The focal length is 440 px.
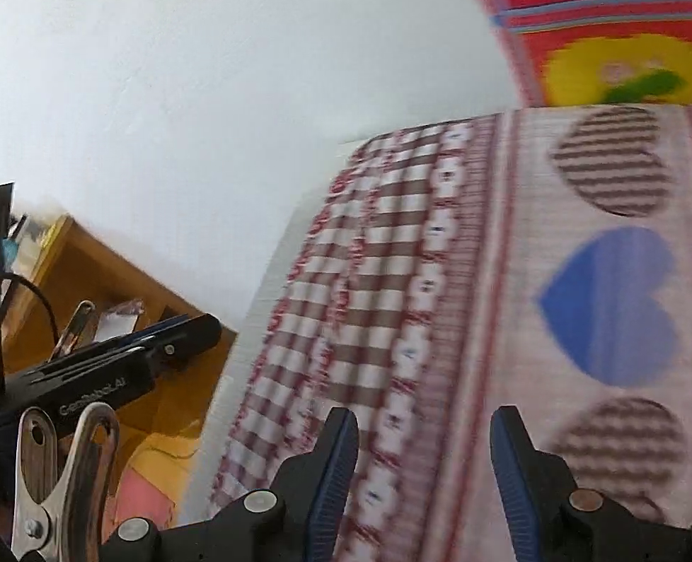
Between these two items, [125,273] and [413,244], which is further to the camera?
[125,273]

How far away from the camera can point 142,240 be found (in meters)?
0.851

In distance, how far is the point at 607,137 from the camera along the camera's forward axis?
0.220m

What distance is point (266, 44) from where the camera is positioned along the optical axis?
1.026 ft

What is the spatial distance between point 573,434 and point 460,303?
0.094m

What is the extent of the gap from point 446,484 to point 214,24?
1.201ft

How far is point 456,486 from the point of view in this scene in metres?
0.179

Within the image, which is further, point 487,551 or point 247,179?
point 247,179

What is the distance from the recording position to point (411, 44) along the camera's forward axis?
270mm

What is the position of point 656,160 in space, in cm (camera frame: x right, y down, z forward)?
(17.2, -7.3, 19.5)

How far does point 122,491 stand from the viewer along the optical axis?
5.408 feet

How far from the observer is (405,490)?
19.1cm

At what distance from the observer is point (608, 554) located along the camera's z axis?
52 mm

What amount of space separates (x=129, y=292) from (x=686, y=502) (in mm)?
1293

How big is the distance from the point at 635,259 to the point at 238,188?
0.463 meters

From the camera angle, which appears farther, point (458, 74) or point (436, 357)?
point (458, 74)

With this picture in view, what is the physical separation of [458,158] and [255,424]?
22.1 cm

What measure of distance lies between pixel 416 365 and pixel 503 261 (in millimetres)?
74

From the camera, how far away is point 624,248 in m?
0.188

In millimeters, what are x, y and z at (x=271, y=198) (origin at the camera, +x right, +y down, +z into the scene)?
(-94, -101, 531)

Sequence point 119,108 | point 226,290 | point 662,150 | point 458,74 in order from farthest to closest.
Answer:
point 226,290 > point 119,108 > point 458,74 > point 662,150

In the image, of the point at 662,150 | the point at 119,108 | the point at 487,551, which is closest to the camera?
the point at 487,551

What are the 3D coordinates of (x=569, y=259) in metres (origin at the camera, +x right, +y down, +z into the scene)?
(0.114, -0.013, 0.204)
